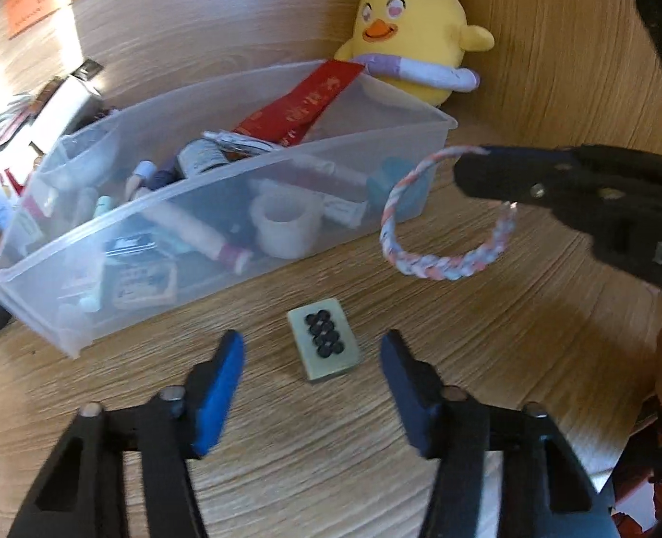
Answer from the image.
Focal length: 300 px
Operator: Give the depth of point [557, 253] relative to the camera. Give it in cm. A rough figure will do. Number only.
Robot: 18
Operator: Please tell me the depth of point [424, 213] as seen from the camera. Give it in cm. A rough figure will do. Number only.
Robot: 20
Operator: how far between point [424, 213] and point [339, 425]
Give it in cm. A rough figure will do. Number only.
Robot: 15
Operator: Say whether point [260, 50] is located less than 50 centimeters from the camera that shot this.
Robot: yes
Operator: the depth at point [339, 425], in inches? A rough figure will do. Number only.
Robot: 5
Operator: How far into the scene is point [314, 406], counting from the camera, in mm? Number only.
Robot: 121
